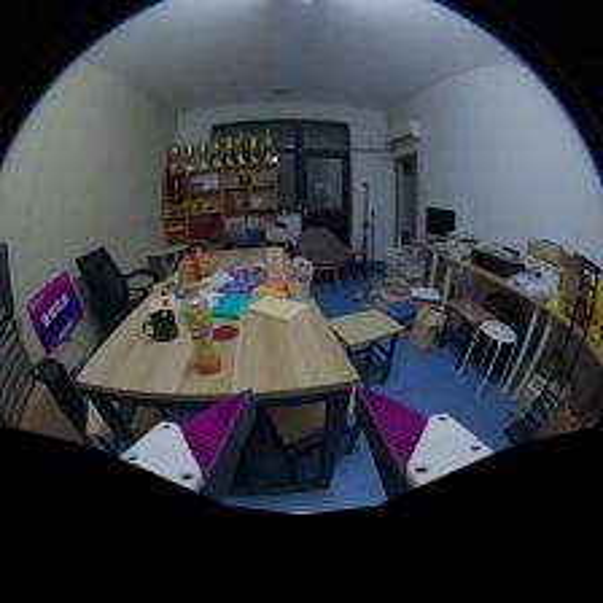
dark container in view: 1
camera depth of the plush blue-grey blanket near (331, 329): no plush blue-grey blanket in view
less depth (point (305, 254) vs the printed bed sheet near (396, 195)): printed bed sheet not visible
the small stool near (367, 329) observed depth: 1.4m
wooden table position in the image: (257, 351)
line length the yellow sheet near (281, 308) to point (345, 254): 2.5m
